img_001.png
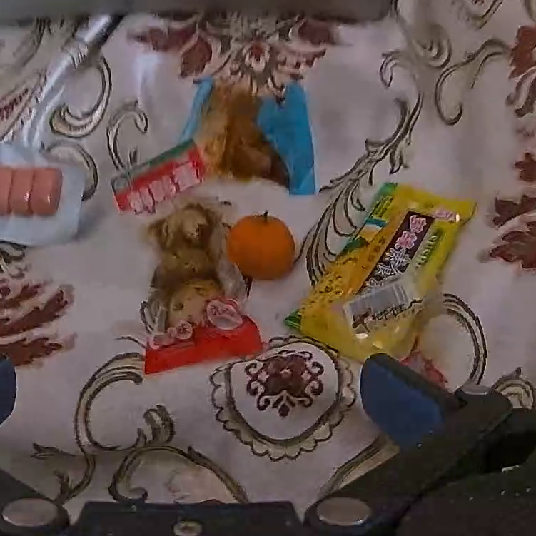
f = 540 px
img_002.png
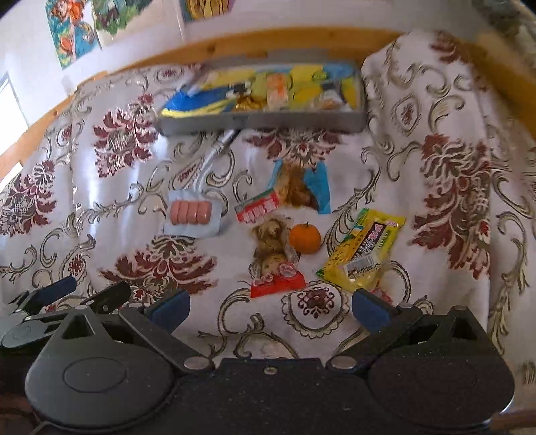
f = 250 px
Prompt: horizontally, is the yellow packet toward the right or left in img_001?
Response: right

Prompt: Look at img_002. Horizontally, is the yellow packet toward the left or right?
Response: right

